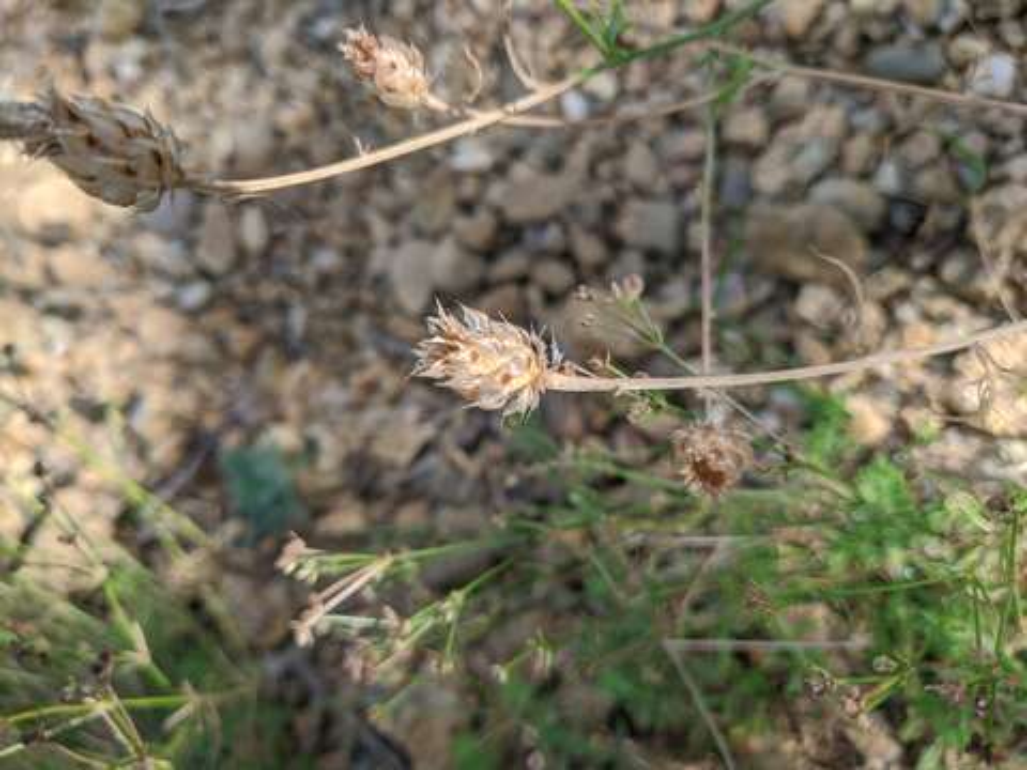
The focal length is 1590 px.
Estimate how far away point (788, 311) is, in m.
0.227
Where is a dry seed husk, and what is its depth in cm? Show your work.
Pixel: (110, 150)
Edge pixels: (39, 105), (182, 185)
Apparent size = sqrt((182 - 39)^2 + (185 - 105)^2) = 164 px
Real size: about 1.6 cm
Distance = focal length * real size / apparent size = 1590 * 1.6 / 164 = 15.5 cm
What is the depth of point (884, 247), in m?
0.220
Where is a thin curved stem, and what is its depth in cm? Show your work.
Pixel: (394, 148)
Edge pixels: (193, 187), (591, 71)
Apparent size = sqrt((591 - 193)^2 + (187 - 71)^2) = 415 px
Real size: about 4.7 cm
Distance = focal length * real size / apparent size = 1590 * 4.7 / 415 = 18.0 cm
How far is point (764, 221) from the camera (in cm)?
22.8
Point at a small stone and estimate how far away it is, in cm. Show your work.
Pixel: (805, 242)
Edge pixels: (747, 232), (867, 255)
Apparent size = sqrt((867 - 747)^2 + (255 - 232)^2) = 122 px
Real size: about 1.7 cm
Distance = focal length * real size / apparent size = 1590 * 1.7 / 122 = 22.2 cm
